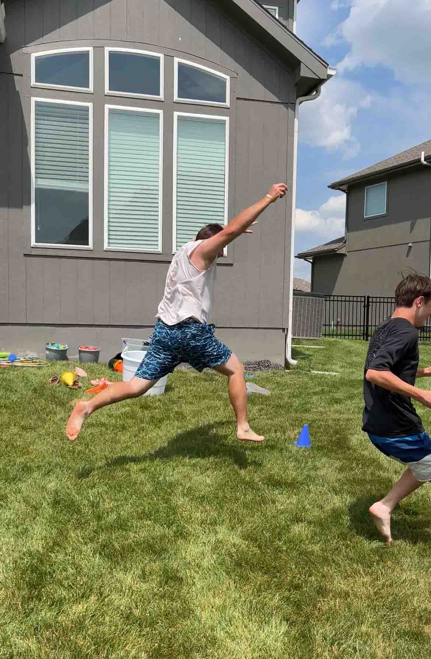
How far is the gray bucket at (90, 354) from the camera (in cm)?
806.2
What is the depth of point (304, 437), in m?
4.738
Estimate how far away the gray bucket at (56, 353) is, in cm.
803.1
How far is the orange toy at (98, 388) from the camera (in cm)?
631.6
